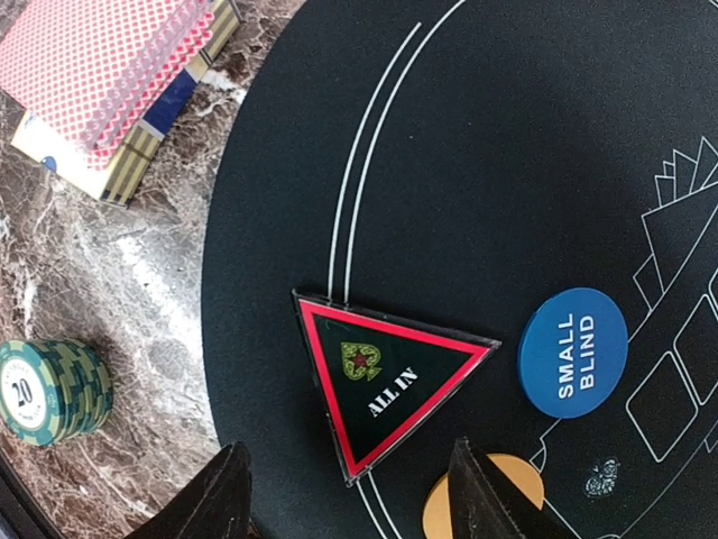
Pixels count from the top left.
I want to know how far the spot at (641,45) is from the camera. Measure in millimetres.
126 mm
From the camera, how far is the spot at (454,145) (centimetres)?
12.6 cm
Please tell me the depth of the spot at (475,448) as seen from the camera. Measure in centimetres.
8.4 cm
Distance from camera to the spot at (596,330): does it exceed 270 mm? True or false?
False
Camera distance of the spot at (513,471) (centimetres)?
12.0 cm
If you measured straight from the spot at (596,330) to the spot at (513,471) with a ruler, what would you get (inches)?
2.4 in
